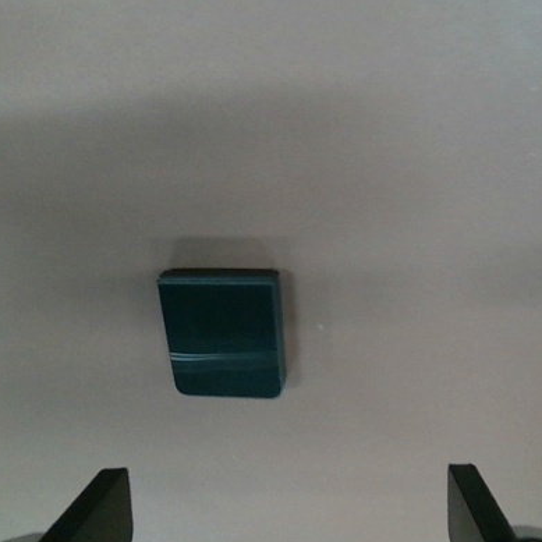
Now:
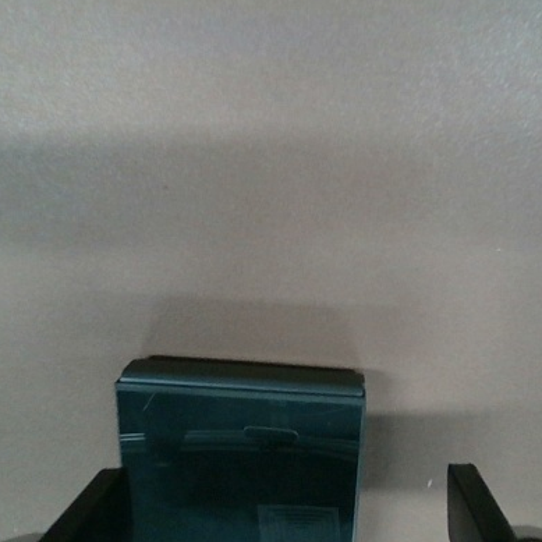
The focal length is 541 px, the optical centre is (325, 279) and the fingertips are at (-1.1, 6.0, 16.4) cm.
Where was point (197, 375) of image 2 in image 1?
[215, 276]
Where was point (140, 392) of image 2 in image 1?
[176, 284]
